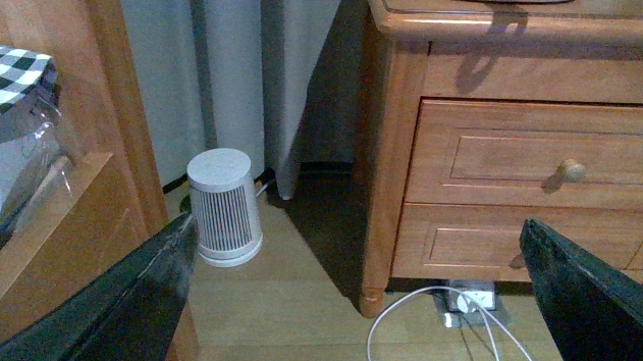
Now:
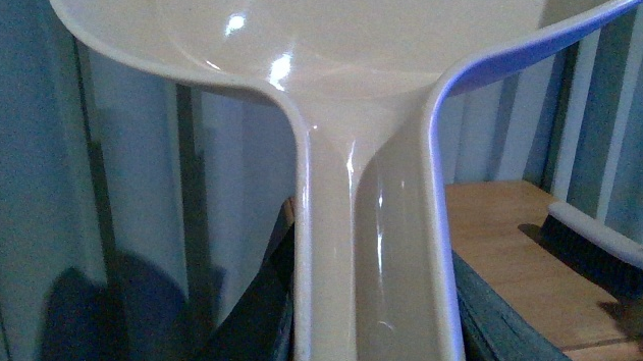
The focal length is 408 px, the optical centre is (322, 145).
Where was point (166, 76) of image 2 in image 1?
out of view
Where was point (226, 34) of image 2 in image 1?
out of view
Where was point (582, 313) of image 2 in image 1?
out of view
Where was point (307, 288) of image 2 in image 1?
moved
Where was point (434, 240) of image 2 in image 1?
moved
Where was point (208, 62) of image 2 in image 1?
out of view
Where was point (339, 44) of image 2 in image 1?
out of view
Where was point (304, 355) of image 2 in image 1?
moved
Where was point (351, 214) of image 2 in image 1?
moved
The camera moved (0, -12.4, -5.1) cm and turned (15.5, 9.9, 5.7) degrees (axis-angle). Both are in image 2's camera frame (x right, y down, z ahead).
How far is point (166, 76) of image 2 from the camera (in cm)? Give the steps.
Match in image 1: out of view, so can't triangulate
Estimated depth ≈ 9.8 cm
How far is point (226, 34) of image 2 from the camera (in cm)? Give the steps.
Match in image 1: out of view, so can't triangulate
Estimated depth ≈ 17.5 cm
